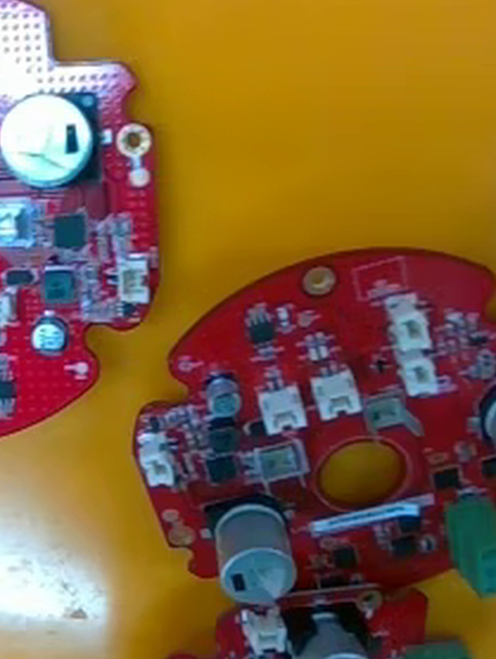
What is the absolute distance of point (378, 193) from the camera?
19.2 centimetres

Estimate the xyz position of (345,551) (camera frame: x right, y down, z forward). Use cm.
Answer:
(2.2, 5.1, 21.8)

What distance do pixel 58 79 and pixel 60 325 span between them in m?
0.047

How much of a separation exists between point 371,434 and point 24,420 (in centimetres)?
7.3

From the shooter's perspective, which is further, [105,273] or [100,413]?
[100,413]

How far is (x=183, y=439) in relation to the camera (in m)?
0.197

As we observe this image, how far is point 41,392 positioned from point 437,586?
10.9 centimetres

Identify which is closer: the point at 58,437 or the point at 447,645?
the point at 58,437

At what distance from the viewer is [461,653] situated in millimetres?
230

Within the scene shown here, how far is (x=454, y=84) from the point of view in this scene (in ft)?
0.610

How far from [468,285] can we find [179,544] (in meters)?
0.085

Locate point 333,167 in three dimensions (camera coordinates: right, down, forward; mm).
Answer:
(16, -32, 189)

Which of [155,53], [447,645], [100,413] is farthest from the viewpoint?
[447,645]

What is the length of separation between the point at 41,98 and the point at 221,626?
125 millimetres

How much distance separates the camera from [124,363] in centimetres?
19.7

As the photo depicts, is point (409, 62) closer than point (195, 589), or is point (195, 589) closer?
point (409, 62)

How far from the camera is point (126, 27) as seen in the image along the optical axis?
17.4cm

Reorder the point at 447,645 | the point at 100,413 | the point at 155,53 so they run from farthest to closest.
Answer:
the point at 447,645
the point at 100,413
the point at 155,53

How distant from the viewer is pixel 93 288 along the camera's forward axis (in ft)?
0.591

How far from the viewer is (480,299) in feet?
0.619

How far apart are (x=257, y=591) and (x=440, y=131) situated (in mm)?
101

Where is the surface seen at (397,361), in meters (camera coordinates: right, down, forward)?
(0.029, 0.006, 0.189)

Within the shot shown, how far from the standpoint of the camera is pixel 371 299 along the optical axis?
0.185 metres
